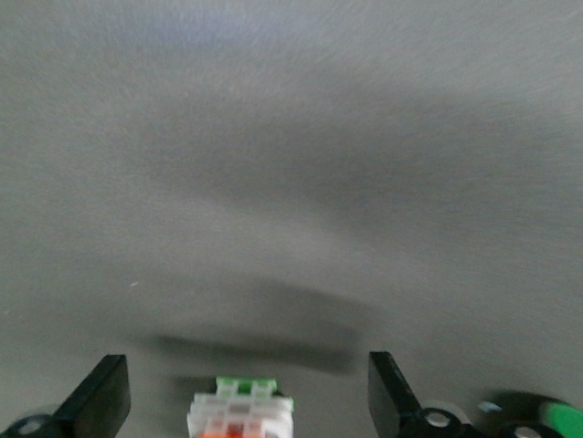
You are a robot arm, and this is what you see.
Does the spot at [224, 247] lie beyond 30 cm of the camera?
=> no
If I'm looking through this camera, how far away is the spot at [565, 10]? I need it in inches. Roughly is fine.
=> It's about 4 in away.
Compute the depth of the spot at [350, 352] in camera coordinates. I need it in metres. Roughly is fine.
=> I'd say 0.16 m.
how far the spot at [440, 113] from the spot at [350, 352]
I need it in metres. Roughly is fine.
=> Straight line: 0.09 m.
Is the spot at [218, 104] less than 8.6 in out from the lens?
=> yes
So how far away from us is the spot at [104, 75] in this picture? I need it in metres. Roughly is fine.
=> Maybe 0.12 m.
